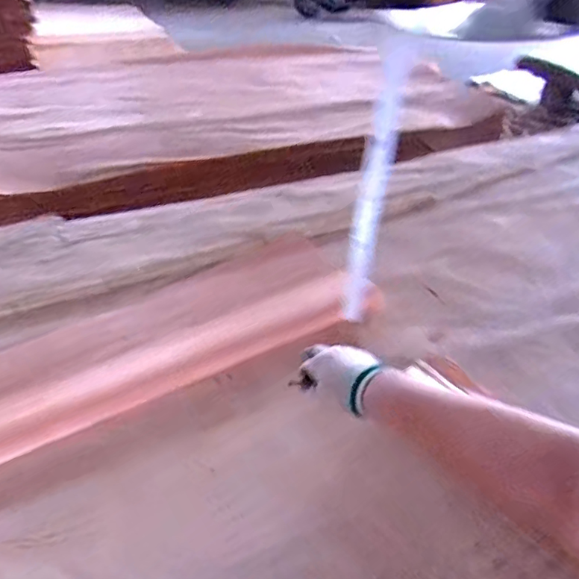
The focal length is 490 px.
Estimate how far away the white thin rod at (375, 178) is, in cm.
30.2
